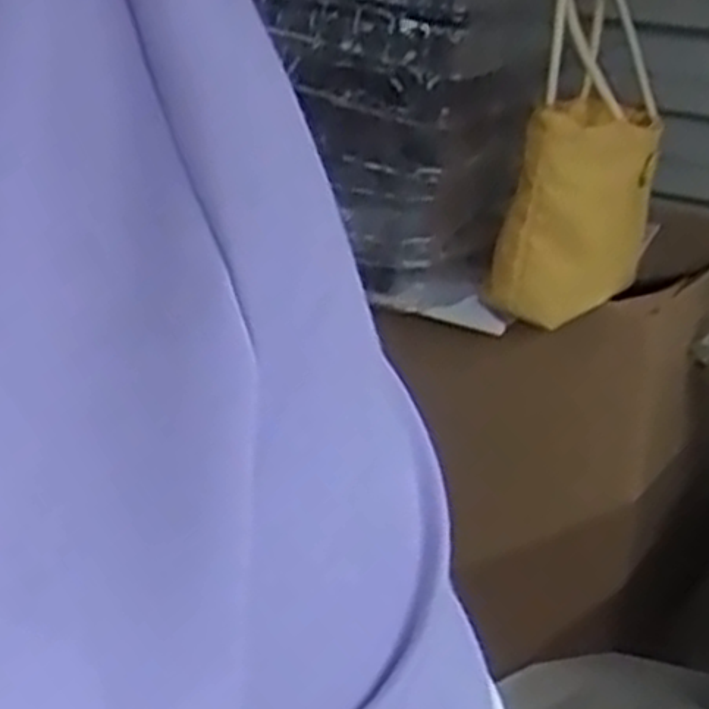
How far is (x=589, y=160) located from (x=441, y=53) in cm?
12.2

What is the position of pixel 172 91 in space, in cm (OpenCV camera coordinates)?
(-2.7, -3.8, 16.8)

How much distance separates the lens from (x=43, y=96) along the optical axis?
0.160 m

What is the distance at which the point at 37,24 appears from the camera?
161 millimetres

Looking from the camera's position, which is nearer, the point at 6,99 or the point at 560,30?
the point at 6,99

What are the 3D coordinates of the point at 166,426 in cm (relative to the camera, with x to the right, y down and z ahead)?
(-2.7, 1.1, 16.3)

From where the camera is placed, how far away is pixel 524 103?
80.4cm

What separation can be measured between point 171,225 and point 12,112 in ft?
0.086

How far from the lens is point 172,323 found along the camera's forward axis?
0.537ft

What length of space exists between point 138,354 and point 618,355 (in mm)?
649

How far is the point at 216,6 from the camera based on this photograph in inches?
6.88

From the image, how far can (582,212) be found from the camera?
0.771 m

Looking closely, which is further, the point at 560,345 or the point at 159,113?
the point at 560,345

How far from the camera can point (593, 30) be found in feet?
2.662

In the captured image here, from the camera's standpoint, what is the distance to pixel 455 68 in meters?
0.737

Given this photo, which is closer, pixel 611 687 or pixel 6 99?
pixel 6 99

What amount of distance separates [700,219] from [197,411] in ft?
2.875

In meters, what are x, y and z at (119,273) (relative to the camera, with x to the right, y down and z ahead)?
(-0.034, -0.011, 0.161)

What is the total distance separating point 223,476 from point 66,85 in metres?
0.060

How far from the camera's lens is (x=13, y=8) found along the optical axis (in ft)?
0.525
